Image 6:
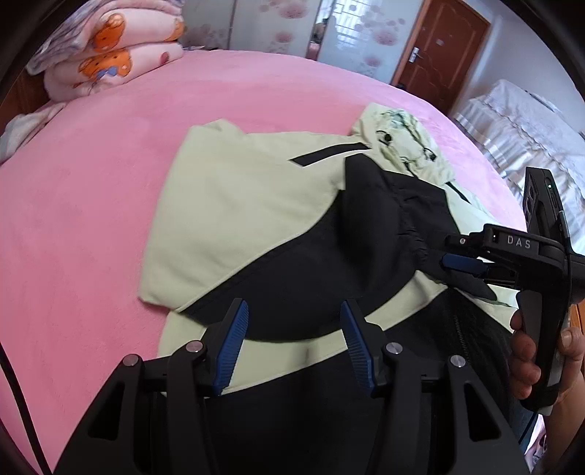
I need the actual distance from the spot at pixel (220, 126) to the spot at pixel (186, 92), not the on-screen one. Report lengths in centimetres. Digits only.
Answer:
32.2
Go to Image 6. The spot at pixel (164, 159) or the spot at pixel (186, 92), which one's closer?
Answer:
spot at pixel (164, 159)
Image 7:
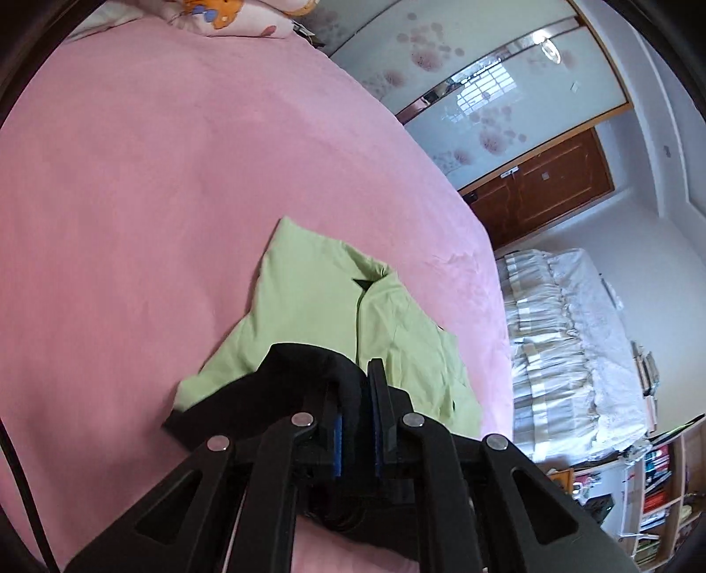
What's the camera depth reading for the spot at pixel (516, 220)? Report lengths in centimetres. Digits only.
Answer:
257.5
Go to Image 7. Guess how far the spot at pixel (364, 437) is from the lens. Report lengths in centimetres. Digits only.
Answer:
8.2
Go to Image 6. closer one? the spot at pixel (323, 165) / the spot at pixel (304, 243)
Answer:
spot at pixel (304, 243)
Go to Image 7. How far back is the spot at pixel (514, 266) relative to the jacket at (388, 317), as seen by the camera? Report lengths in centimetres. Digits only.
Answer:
132.8
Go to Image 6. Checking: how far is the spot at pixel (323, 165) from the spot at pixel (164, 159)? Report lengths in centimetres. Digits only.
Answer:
21.6
